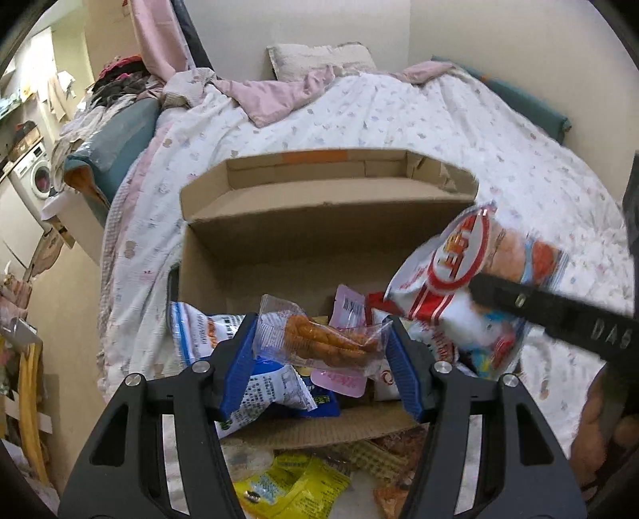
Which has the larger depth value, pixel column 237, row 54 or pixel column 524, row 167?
Pixel column 237, row 54
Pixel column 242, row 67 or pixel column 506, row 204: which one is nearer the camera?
Pixel column 506, row 204
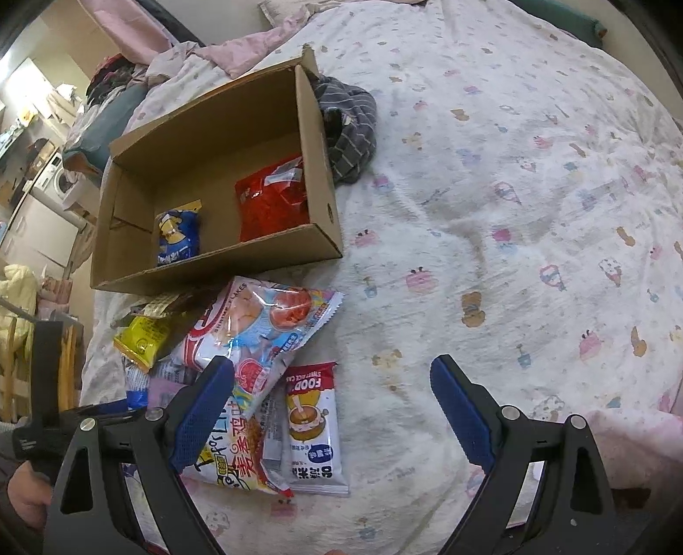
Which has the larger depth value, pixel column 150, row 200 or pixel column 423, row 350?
Pixel column 150, row 200
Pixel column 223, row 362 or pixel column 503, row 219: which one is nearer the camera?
Pixel column 223, row 362
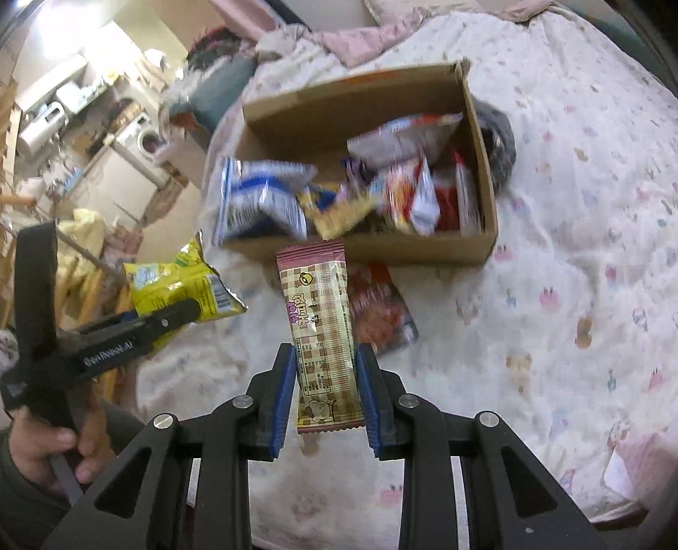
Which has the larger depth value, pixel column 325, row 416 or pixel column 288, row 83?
Pixel column 288, row 83
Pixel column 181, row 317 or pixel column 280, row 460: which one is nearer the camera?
Pixel column 181, row 317
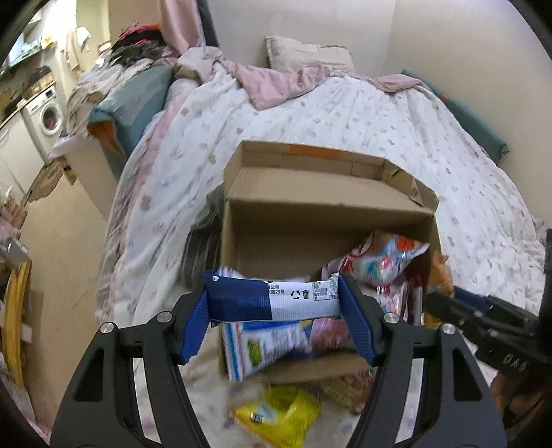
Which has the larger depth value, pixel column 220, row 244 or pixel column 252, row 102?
Pixel column 252, row 102
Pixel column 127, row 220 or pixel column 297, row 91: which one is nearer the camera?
Pixel column 127, row 220
